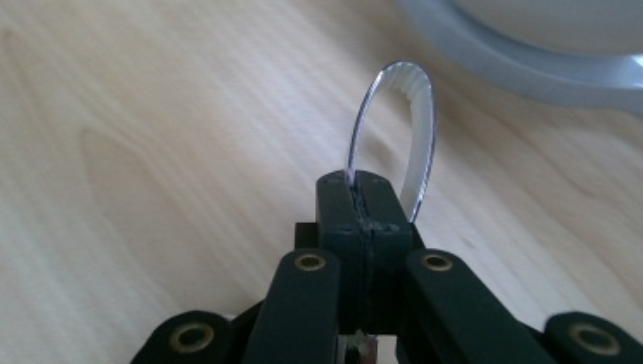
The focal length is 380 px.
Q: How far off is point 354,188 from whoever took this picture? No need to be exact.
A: approximately 10 cm
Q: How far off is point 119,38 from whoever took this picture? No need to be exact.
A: approximately 15 cm
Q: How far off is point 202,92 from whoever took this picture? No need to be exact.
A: approximately 15 cm
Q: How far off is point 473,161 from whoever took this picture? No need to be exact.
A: approximately 14 cm
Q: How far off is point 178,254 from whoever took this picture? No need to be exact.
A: approximately 13 cm
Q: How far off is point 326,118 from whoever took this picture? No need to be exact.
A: approximately 15 cm
